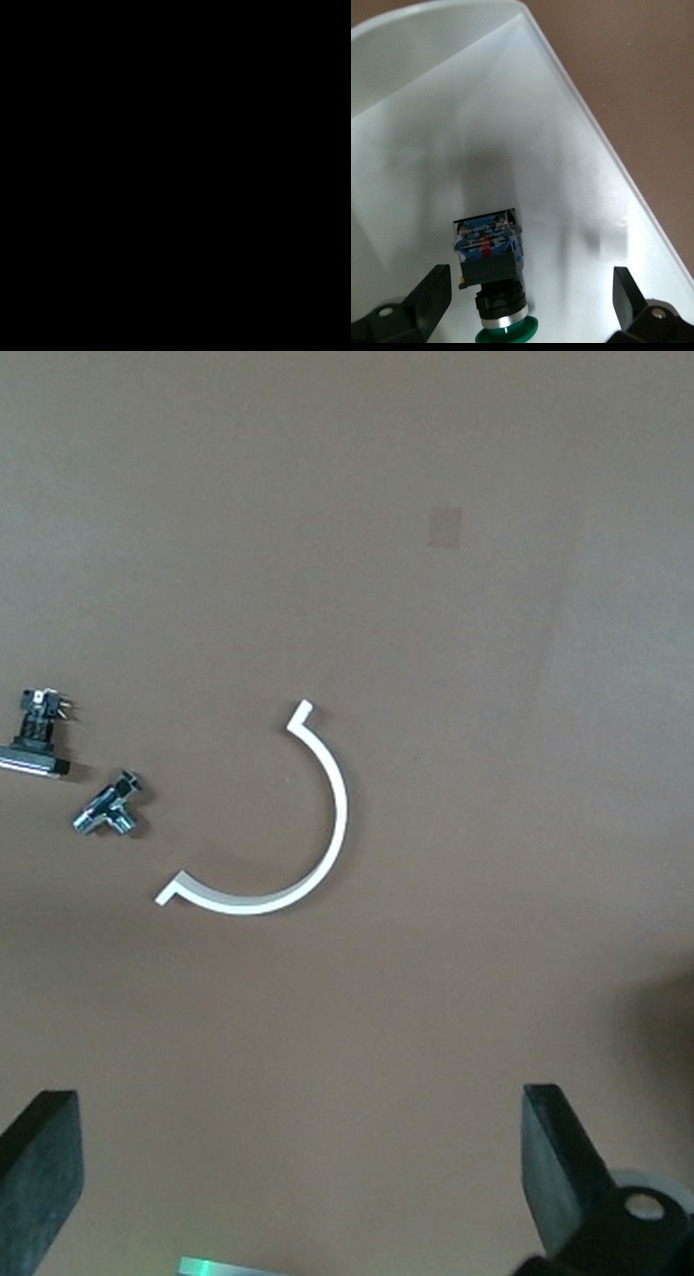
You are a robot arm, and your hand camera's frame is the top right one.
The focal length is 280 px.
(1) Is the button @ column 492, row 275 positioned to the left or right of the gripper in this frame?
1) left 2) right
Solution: 1
